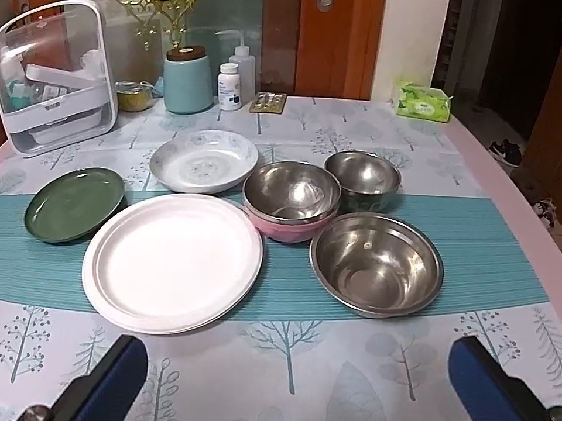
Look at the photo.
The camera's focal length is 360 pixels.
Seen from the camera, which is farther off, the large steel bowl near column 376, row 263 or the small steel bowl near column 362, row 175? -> My answer is the small steel bowl.
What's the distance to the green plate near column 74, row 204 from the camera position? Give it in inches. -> Approximately 19 inches.
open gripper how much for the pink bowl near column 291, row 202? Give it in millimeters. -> Probably around 117 millimeters.
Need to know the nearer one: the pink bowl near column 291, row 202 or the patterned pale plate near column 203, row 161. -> The pink bowl is closer to the camera.
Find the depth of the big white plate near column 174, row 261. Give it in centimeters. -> Maybe 43 centimeters.
